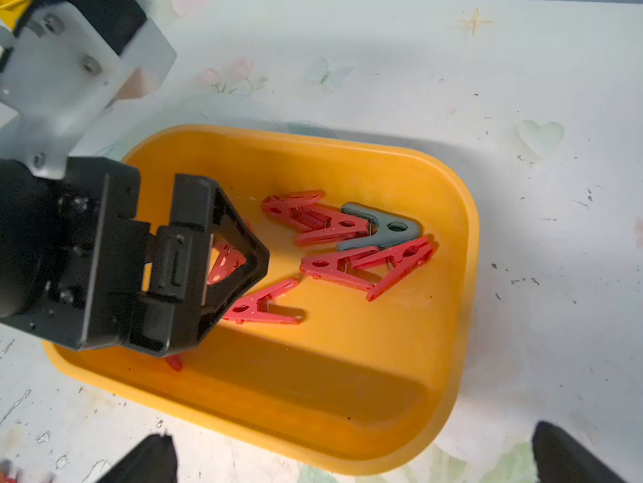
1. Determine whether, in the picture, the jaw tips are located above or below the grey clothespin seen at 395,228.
Below.
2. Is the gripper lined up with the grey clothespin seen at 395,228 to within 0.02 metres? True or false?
False.
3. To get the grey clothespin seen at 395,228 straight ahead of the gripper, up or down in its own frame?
Down.
